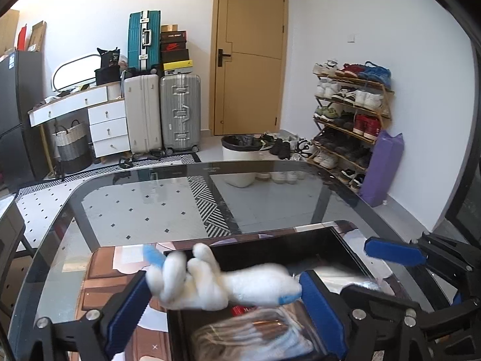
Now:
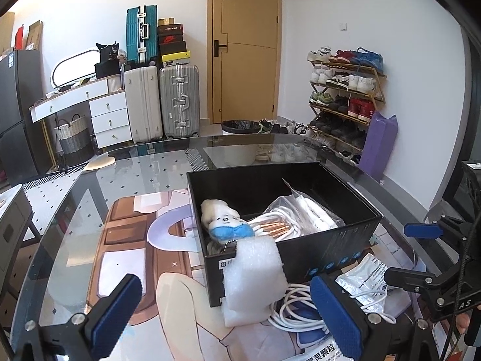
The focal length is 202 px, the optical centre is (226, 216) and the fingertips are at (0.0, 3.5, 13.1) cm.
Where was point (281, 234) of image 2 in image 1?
[277, 336]
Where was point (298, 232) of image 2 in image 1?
[296, 334]
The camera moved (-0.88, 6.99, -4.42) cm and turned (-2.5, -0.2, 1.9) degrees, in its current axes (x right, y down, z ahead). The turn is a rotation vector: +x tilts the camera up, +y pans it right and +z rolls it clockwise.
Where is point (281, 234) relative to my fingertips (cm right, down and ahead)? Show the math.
Match in image 1: (277, 336)
Lens distortion: too large to triangulate
Depth by eye: about 17.6 cm
Right of the camera = (x - centre x) * depth / focal length = (281 - 226) * 17.6 / 202 = 4.8 cm
Down from the camera = (y - centre y) * depth / focal length = (234 - 216) * 17.6 / 202 = 1.6 cm
From the fingertips = (right, down, depth) - fingertips = (4.8, 1.6, 17.6) - (0.0, 3.5, 13.1) = (4.8, -1.9, 4.5) cm
Between the fingers? no
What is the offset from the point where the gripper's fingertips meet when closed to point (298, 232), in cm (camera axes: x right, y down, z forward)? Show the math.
Match in image 1: (296, 334)
Lens distortion: too large to triangulate
Depth by eye: about 17.0 cm
Right of the camera: about 6.3 cm
Down from the camera: about 1.4 cm
From the fingertips = (right, down, depth) - fingertips = (6.3, 1.4, 17.0) - (0.0, 3.5, 13.1) = (6.3, -2.1, 3.9) cm
Between the fingers? no
